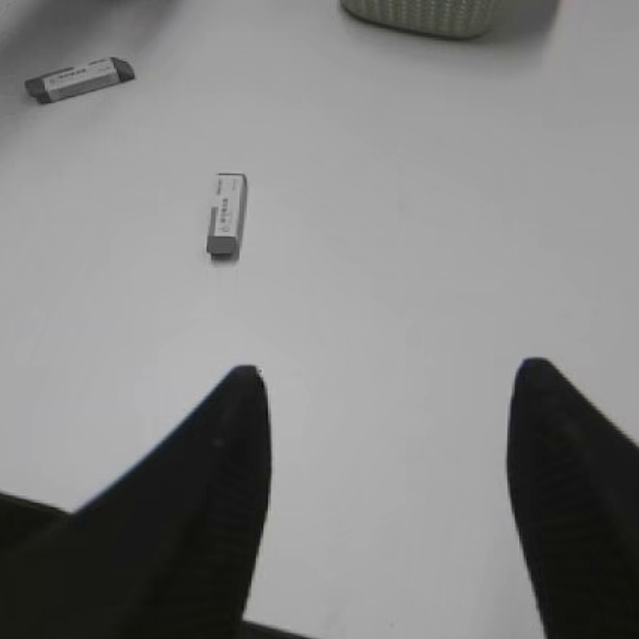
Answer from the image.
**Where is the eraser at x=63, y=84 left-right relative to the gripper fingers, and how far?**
0.198 m to the left.

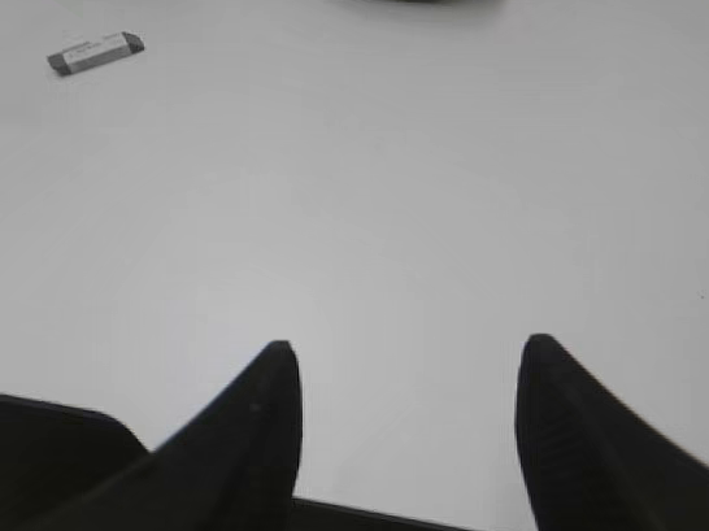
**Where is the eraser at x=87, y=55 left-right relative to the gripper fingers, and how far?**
0.223 m to the left.

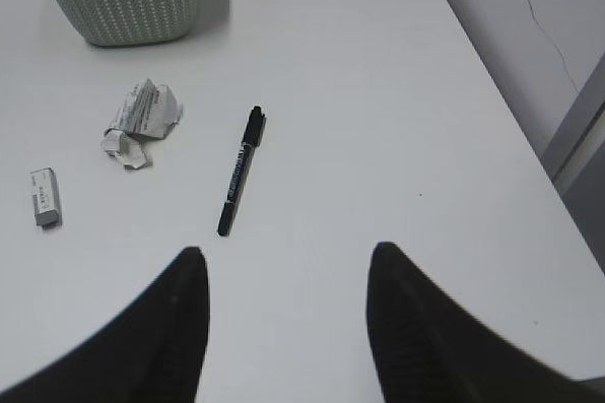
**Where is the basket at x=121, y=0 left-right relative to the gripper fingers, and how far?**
0.151 m to the left.

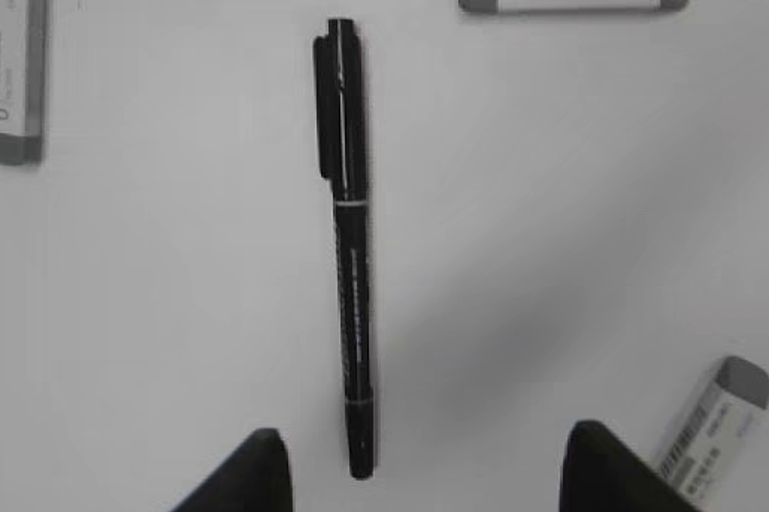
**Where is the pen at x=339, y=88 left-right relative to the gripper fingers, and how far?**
0.022 m to the left.

